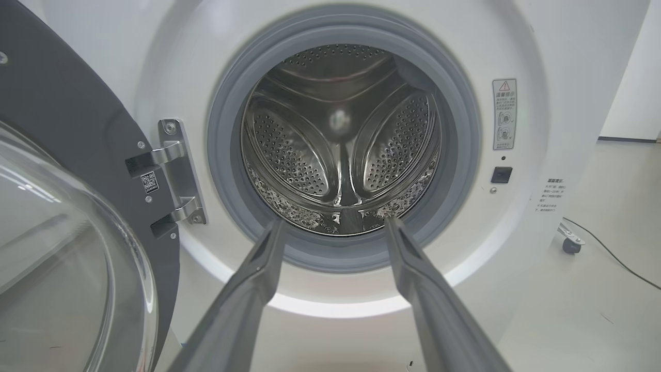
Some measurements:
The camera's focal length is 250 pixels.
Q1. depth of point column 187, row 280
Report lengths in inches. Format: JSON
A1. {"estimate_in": 13.9}

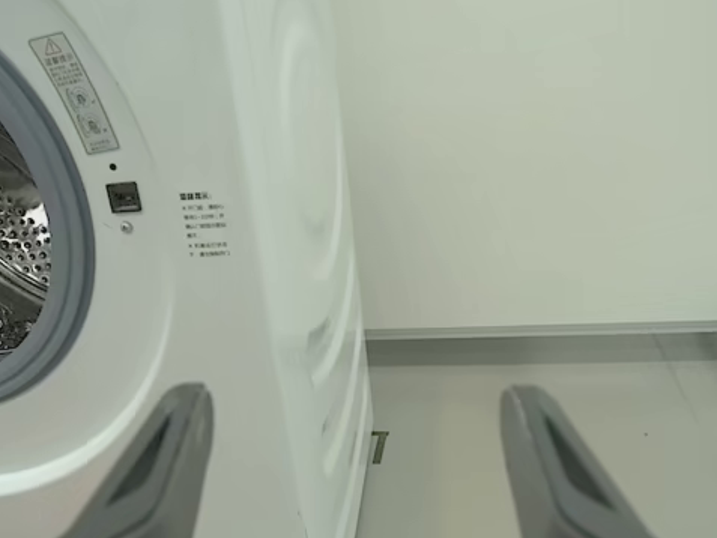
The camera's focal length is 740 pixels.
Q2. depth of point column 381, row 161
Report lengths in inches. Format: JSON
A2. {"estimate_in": 41.9}

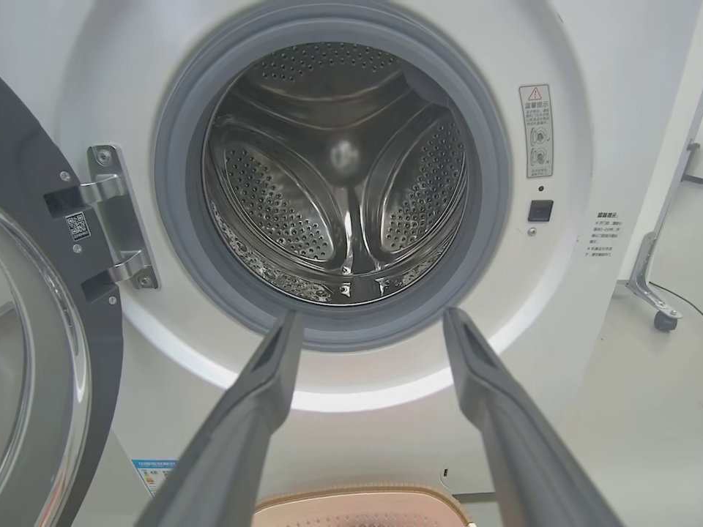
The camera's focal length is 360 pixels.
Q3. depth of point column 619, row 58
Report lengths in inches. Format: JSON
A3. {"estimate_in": 10.0}

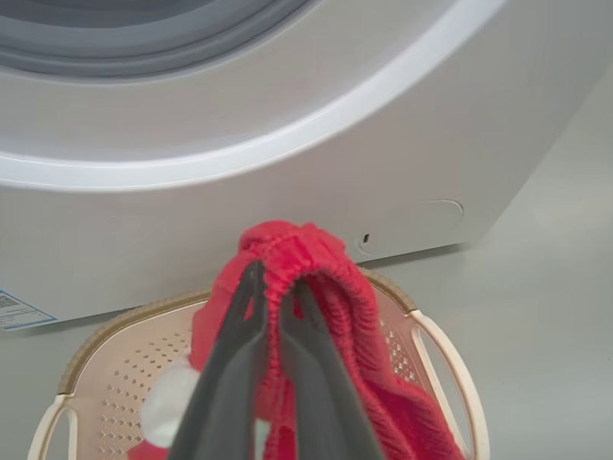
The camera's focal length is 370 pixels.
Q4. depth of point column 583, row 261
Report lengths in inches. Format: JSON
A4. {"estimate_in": 18.4}

